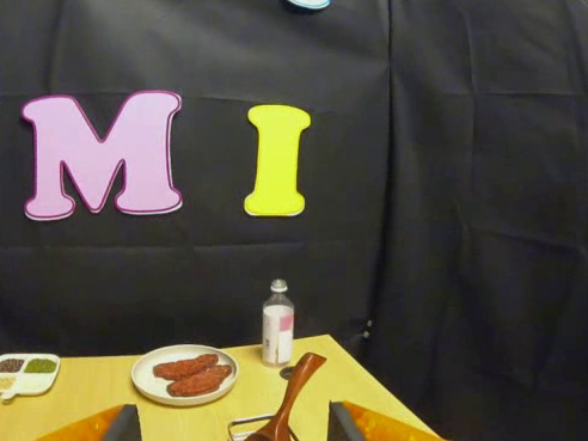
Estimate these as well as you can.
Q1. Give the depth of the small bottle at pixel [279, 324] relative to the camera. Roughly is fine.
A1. 73 centimetres.

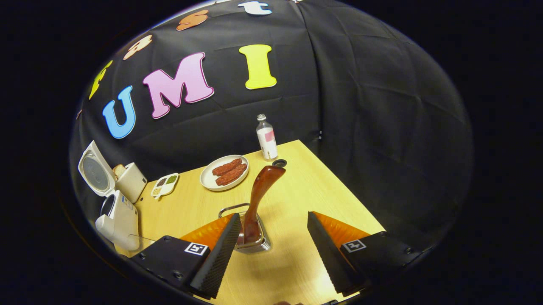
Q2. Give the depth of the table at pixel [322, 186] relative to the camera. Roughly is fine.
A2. 35 centimetres.

